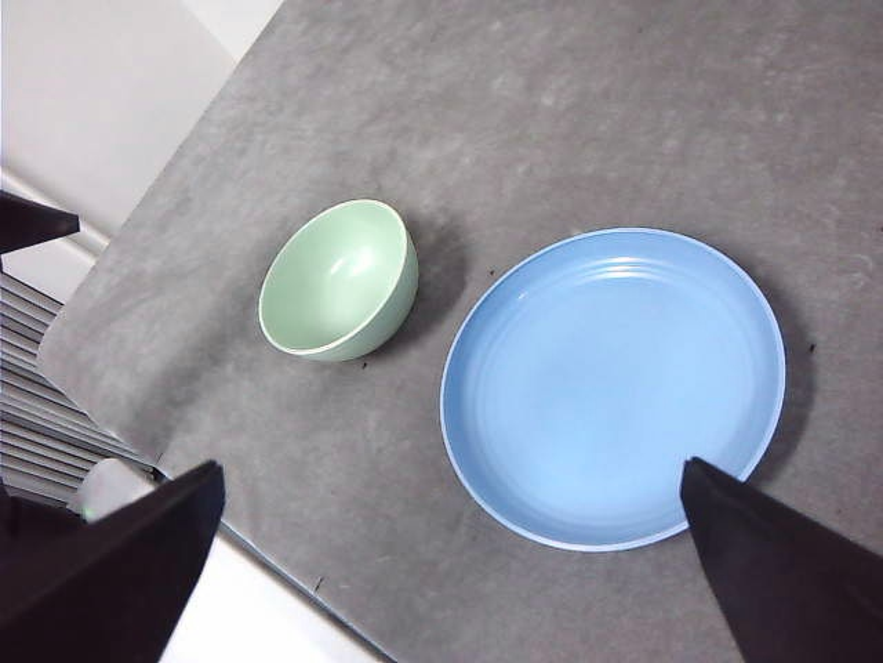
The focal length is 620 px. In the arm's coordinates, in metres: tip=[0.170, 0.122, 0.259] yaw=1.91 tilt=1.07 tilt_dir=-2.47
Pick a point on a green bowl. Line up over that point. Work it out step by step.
Green bowl: pixel (338, 290)
Where the gripper would land: (706, 649)
Offset right in the image: about -0.237 m
Offset up in the image: about 0.287 m
Image right, in the arm's axes = (cos(yaw), sin(yaw)) = (cos(1.91), sin(1.91)) = (-0.333, 0.943)
Image up, in the arm's axes = (-sin(yaw), cos(yaw)) = (-0.943, -0.333)
Move = offset right * image right + offset up * image up = -0.237 * (-0.333, 0.943) + 0.287 * (-0.943, -0.333) = (-0.192, -0.319) m
Goal = tip + move = (0.170, 0.122) + (-0.192, -0.319) = (-0.022, -0.197) m
Length of the move = sqrt((-0.192)^2 + (-0.319)^2) = 0.372 m
Lined up before the move (within 0.02 m)? 0.372 >= 0.02, so no
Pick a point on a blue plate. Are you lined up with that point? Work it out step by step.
Blue plate: pixel (624, 355)
Where the gripper would land: (706, 649)
Offset right in the image: about -0.010 m
Offset up in the image: about 0.158 m
Image right, in the arm's axes = (cos(yaw), sin(yaw)) = (cos(1.91), sin(1.91)) = (-0.333, 0.943)
Image up, in the arm's axes = (-sin(yaw), cos(yaw)) = (-0.943, -0.333)
Move = offset right * image right + offset up * image up = -0.010 * (-0.333, 0.943) + 0.158 * (-0.943, -0.333) = (-0.146, -0.062) m
Goal = tip + move = (0.170, 0.122) + (-0.146, -0.062) = (0.024, 0.060) m
Length of the move = sqrt((-0.146)^2 + (-0.062)^2) = 0.159 m
Lined up (within 0.02 m)? 0.159 >= 0.02, so no
